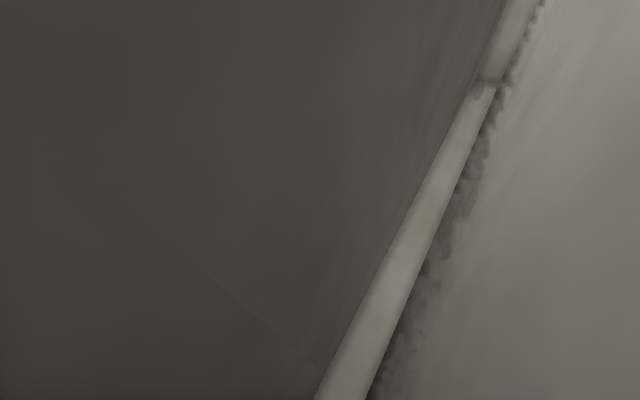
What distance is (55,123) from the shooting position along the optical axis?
0.241ft

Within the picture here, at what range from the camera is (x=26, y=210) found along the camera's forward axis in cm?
7.5

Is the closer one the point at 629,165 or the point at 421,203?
the point at 629,165

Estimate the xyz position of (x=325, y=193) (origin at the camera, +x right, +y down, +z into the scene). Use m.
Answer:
(0.006, -0.007, 0.271)

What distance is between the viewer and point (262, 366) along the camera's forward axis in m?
0.317

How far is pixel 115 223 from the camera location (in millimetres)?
99

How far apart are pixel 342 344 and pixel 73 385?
1.088 metres

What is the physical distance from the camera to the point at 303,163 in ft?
0.674

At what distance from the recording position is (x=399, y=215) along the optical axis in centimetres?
107.0

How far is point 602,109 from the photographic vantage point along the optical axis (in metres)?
0.162

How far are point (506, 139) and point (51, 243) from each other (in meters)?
0.572

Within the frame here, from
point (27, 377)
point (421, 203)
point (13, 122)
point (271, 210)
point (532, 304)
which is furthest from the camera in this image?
point (421, 203)

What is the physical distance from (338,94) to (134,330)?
19.5cm

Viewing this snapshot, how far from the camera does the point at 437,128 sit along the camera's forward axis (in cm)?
100.2

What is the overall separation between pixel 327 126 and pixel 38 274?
181mm

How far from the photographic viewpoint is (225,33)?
4.20 inches

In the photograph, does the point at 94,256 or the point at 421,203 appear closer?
the point at 94,256

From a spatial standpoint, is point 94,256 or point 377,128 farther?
point 377,128

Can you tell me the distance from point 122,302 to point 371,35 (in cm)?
24.1

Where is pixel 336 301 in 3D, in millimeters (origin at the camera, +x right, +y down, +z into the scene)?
(36, 221, 586)

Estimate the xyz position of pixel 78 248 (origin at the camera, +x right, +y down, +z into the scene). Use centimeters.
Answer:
(-8.2, 1.6, 9.1)

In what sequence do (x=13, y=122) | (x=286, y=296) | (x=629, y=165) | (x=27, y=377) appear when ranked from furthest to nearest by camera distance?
(x=286, y=296) → (x=629, y=165) → (x=27, y=377) → (x=13, y=122)
